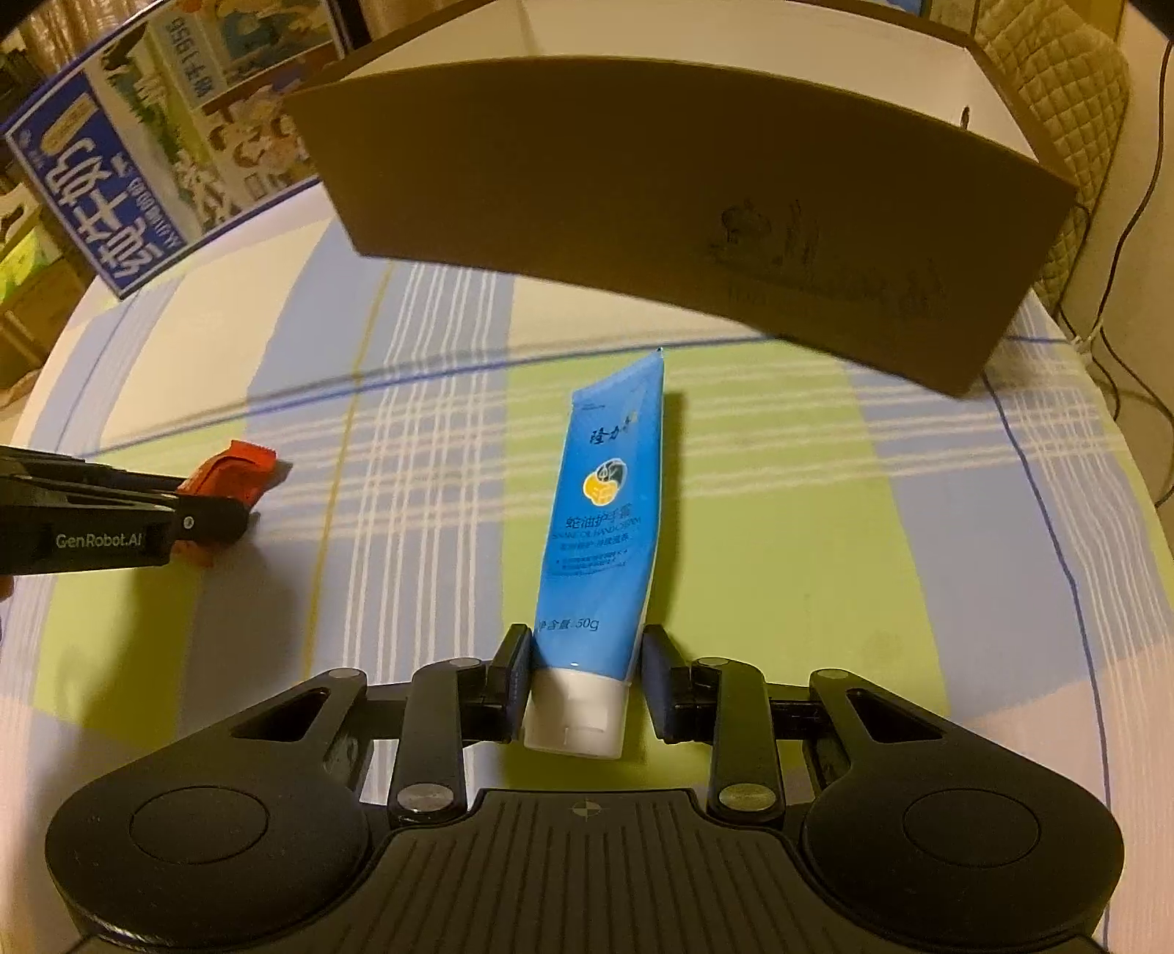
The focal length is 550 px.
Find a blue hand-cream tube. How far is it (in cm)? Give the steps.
Position in the image: (605, 521)
Edge pixels: (546, 541), (654, 559)
Size in pixels = √((654 − 546)² + (559 − 541)²) = 109 px
Actual size ≈ 3.1 cm
Distance from the camera = focal length × actual size ÷ size in pixels = 550 × 3.1 ÷ 109 = 15.6 cm
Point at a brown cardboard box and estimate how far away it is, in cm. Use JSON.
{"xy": [776, 166], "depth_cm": 15.2}
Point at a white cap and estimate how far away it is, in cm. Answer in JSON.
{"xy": [577, 710], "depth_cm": 13.0}
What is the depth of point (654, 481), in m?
0.15
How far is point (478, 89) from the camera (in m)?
0.16
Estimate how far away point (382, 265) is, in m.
0.28
